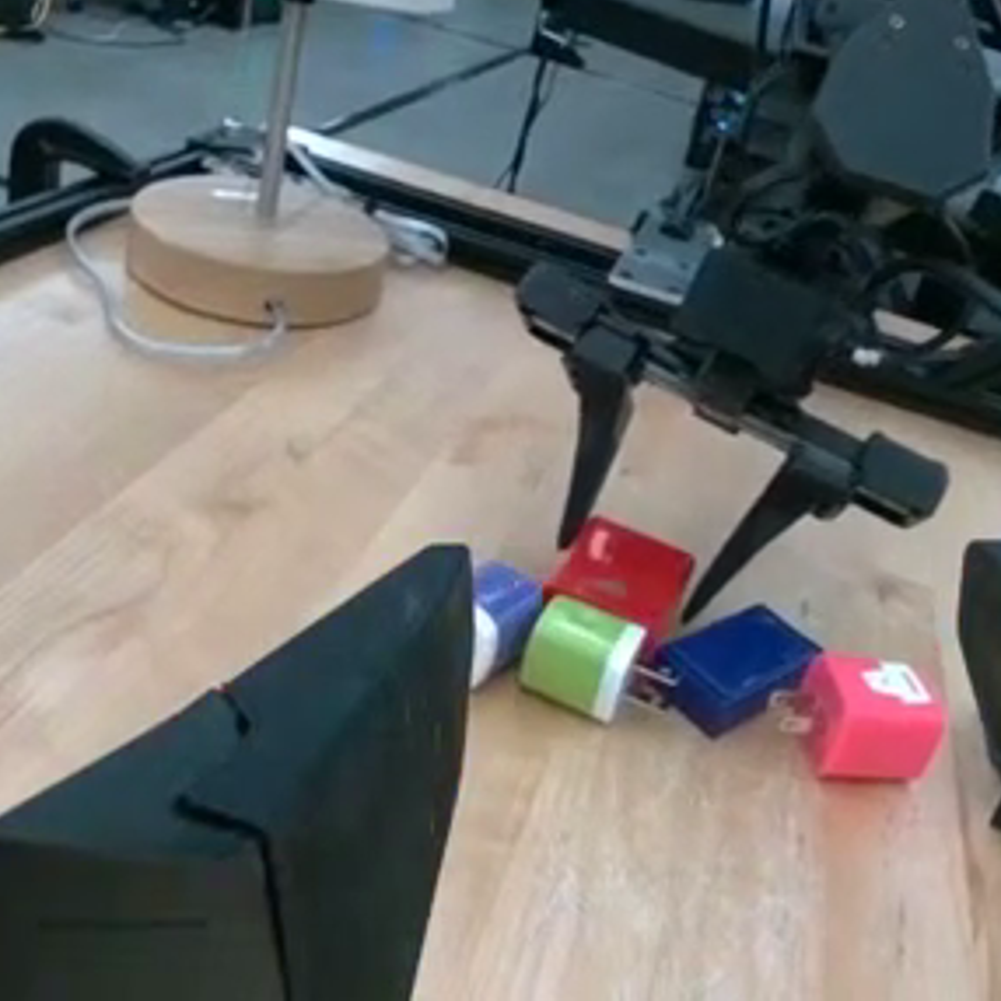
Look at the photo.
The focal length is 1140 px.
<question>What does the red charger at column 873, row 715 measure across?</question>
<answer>48 millimeters</answer>
